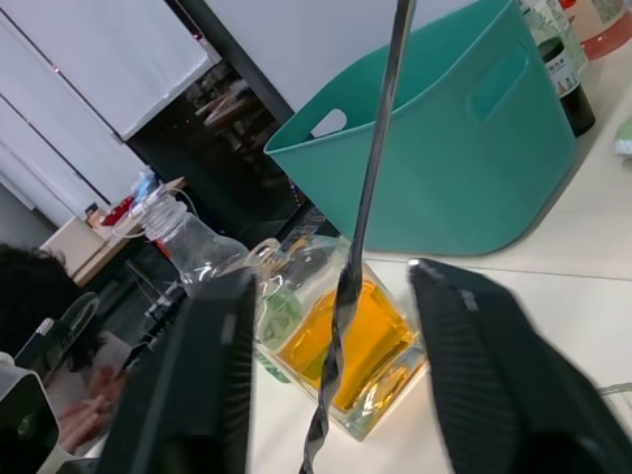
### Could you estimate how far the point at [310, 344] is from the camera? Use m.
approx. 0.338 m

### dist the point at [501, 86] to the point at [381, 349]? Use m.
approx. 0.209 m

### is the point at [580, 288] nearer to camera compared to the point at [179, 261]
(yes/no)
yes

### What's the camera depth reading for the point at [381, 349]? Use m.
approx. 0.363 m

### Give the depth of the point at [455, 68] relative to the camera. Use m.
approx. 0.350 m

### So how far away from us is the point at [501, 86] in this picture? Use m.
approx. 0.382 m

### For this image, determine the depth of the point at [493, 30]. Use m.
approx. 0.366 m

